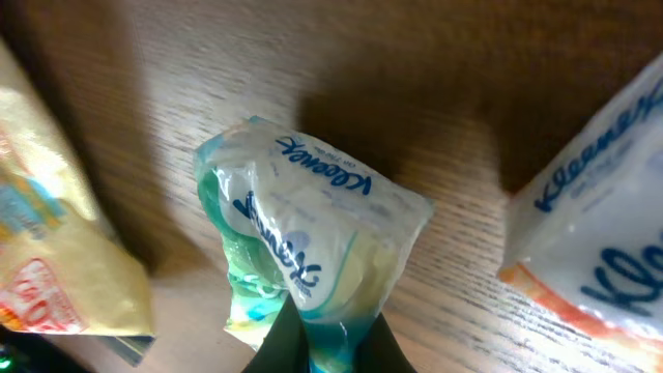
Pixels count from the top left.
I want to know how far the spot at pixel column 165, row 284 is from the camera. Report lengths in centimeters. 18.3
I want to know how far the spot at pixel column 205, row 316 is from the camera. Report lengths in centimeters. 18.0
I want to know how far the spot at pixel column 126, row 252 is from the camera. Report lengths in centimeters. 16.7
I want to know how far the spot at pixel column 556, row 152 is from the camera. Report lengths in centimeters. 7.0
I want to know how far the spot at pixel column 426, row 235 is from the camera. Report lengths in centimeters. 9.5
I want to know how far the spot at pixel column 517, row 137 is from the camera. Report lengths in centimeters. 7.2
